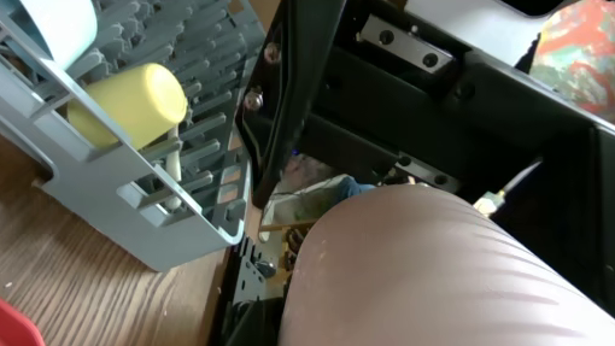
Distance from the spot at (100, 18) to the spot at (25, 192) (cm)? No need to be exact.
approx. 23 cm
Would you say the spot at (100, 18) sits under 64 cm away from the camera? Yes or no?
yes
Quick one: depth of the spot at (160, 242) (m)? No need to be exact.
approx. 0.38 m
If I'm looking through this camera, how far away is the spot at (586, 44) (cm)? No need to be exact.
approx. 218 cm
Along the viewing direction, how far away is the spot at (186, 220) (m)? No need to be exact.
approx. 0.36 m
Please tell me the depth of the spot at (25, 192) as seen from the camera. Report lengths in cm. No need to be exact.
approx. 31 cm
